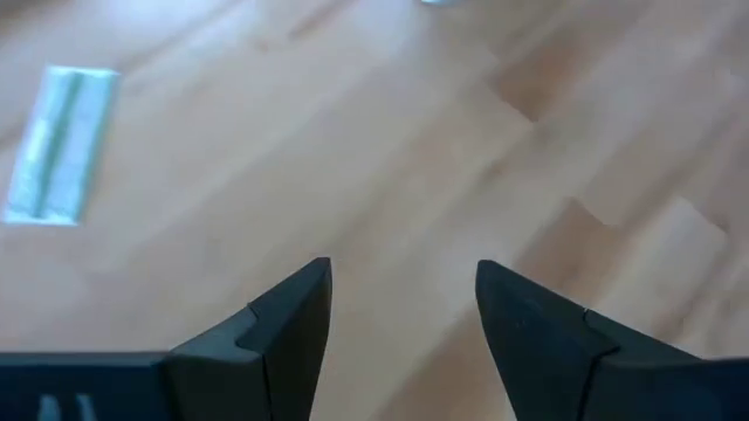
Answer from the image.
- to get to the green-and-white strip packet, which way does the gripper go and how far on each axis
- left: 0.175 m, up: 0.020 m, forward: 0.097 m
